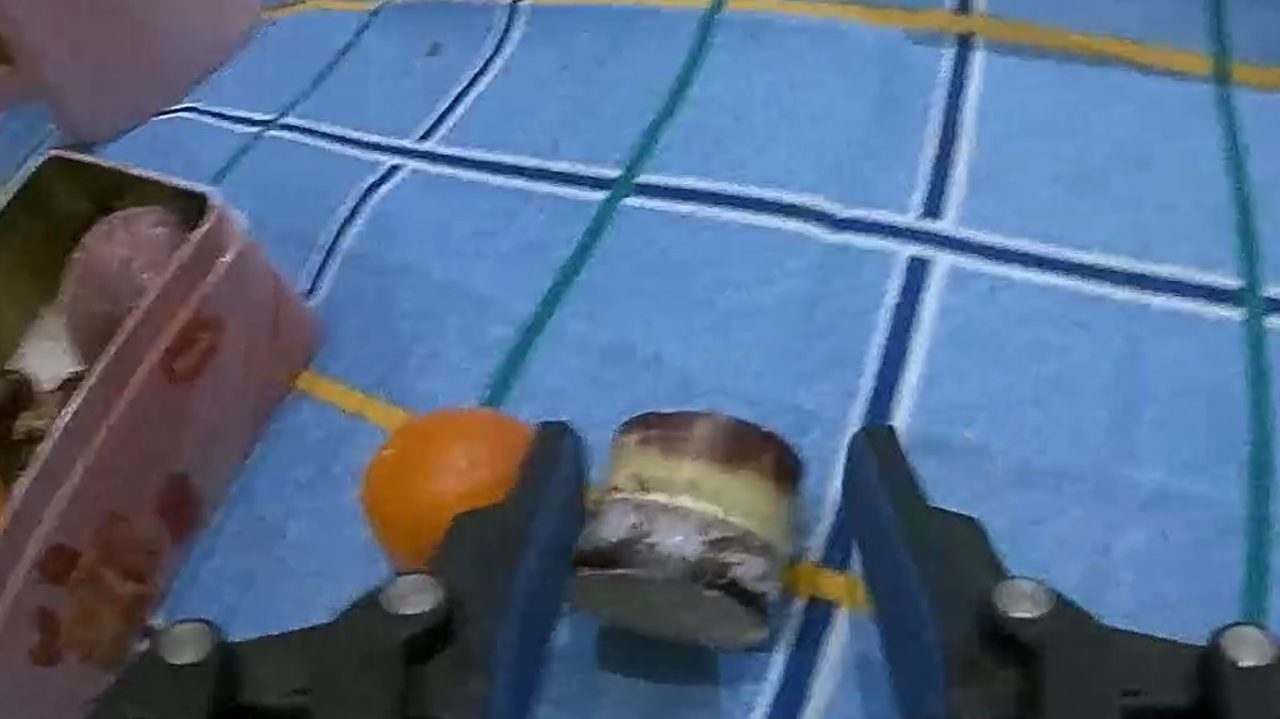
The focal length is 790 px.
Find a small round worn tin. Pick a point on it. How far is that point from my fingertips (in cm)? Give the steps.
Where the fingertips would meet: at (715, 459), depth ≈ 12.9 cm
Small round worn tin: at (684, 548), depth ≈ 10.2 cm
Ahead = object depth − fingertip depth = 10.2 − 12.9 = -2.7 cm
Right of the fingertips ≈ -0.5 cm
Down from the fingertips ≈ 0.6 cm
Total distance = √(ahead² + right² + down²) = √((-2.7)² + (-0.5)² + 0.6²) = 2.8 cm
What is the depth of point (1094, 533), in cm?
11.9
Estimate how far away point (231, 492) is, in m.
0.16
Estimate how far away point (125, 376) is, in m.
0.13
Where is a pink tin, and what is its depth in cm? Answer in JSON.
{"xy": [115, 496], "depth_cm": 12.9}
